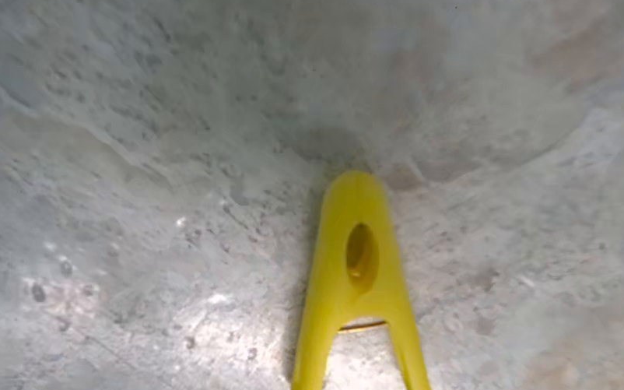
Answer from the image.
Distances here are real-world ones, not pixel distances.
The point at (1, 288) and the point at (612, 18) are 14 cm apart.
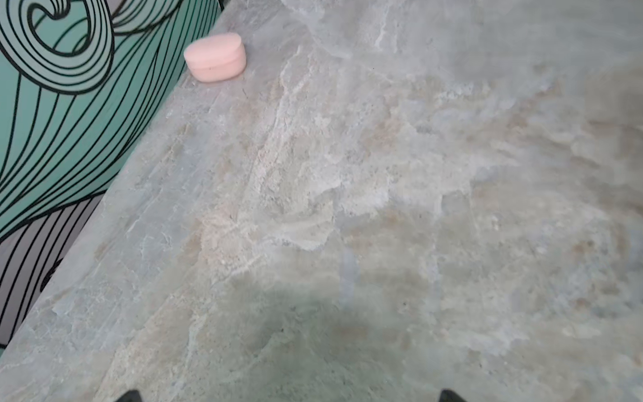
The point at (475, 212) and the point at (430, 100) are 10 cm apart.
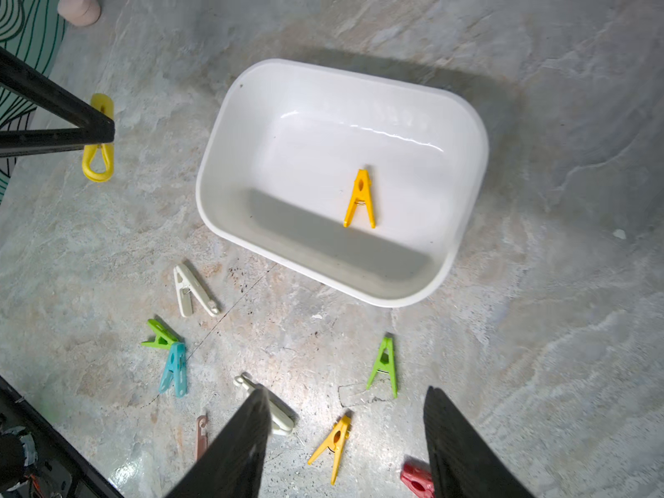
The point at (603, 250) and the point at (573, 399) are 12 cm apart.
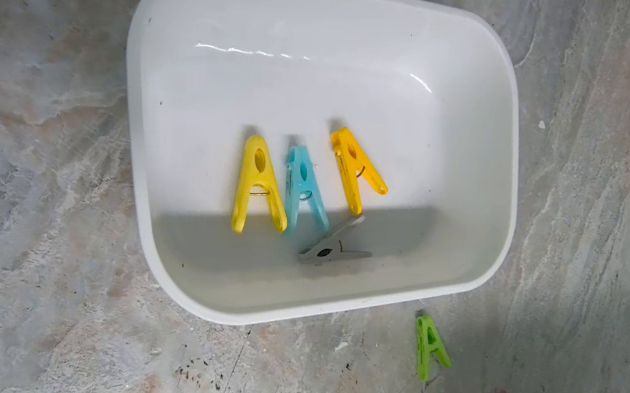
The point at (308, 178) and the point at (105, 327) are 15 cm apart.
